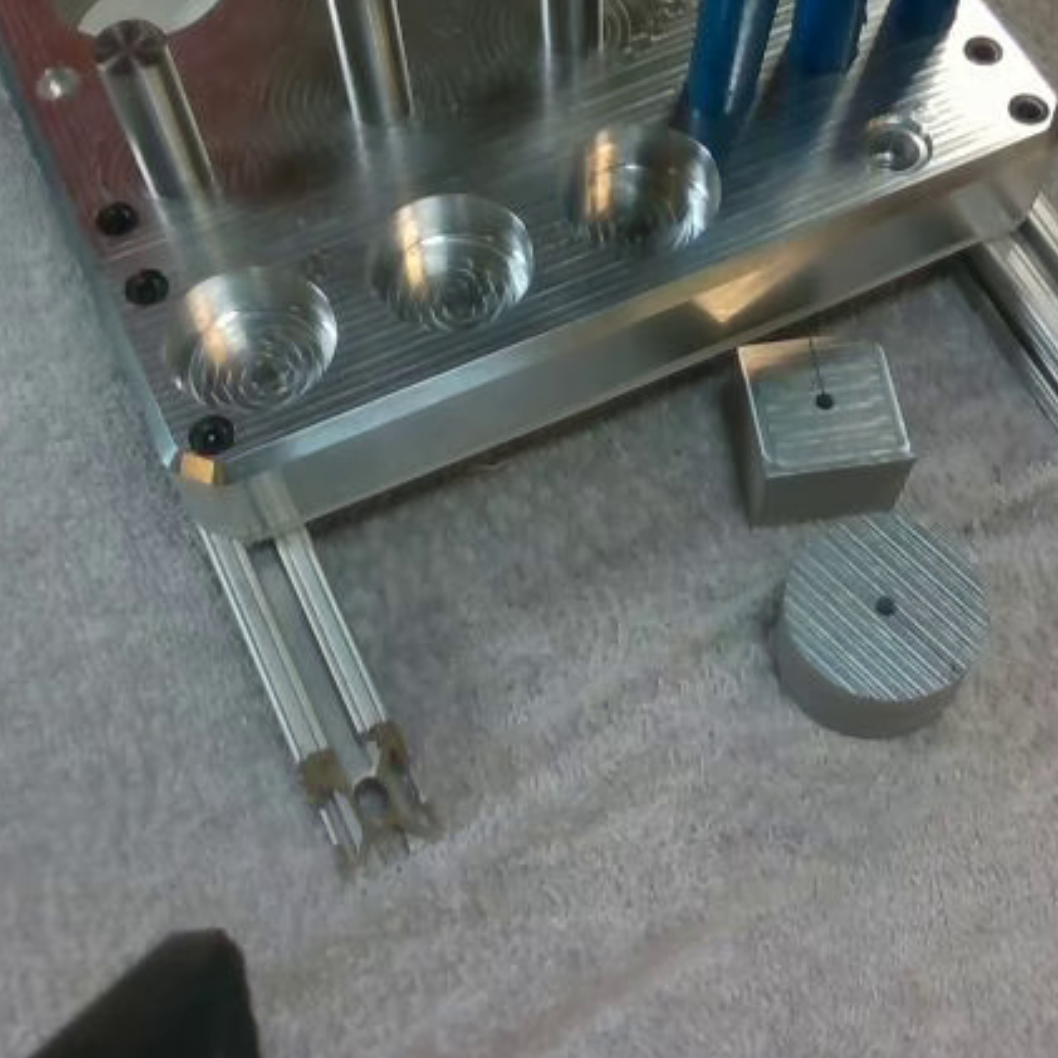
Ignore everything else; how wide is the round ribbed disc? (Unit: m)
0.047 m

